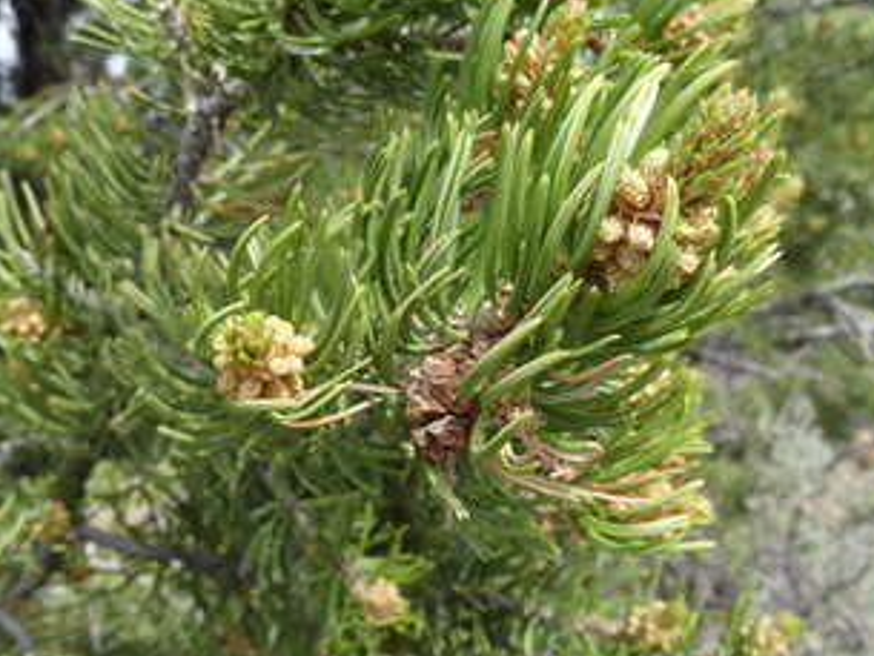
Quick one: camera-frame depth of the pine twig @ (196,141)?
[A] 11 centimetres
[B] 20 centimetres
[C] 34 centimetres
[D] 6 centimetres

[B]

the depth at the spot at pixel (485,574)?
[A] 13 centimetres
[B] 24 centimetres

[B]

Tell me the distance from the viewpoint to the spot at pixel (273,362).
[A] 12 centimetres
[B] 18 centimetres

[A]

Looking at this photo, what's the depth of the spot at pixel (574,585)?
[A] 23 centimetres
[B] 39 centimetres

[A]

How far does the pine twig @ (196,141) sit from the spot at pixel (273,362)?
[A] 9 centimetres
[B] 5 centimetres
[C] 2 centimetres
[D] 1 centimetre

[A]

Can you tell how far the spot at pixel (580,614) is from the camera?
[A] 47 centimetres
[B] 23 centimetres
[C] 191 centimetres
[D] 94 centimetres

[B]

